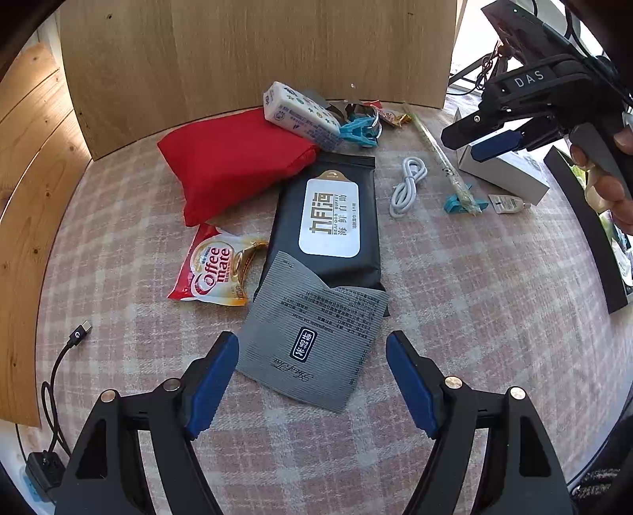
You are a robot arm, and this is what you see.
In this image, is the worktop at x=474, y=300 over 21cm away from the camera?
no
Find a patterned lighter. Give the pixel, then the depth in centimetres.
I can't see the patterned lighter here.
